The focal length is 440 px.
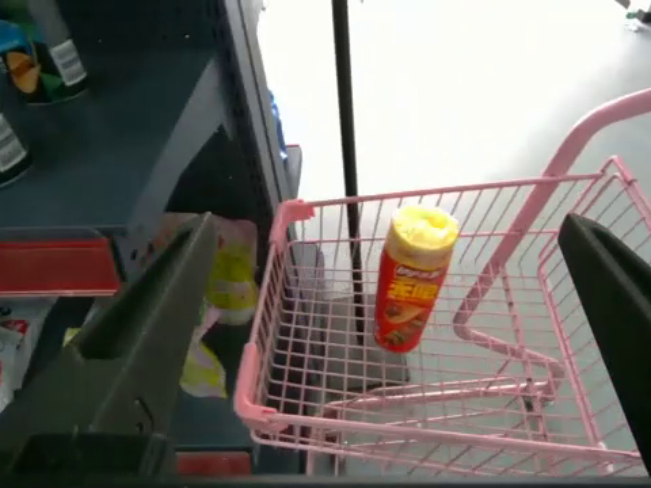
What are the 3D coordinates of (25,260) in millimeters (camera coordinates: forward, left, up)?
(288, 188, -11)

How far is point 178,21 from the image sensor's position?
451 mm

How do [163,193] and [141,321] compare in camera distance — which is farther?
[163,193]

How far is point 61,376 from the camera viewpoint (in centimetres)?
7.4

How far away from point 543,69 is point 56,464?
255.9 centimetres

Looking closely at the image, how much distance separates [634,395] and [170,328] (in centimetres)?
9.4

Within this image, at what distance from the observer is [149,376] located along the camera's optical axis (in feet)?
0.274

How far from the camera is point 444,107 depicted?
6.649ft

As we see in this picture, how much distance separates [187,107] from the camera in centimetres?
38.5

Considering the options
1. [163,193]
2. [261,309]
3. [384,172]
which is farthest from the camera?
[384,172]

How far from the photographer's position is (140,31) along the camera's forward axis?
46.0 centimetres

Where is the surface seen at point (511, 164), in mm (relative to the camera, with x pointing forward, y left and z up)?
(1730, -742, 316)

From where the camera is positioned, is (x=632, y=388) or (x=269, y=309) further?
(x=269, y=309)

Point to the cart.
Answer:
(326, 407)

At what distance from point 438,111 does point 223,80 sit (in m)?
1.718

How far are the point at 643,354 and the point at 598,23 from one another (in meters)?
3.042

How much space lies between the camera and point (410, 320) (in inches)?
19.67

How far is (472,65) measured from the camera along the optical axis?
2246 mm
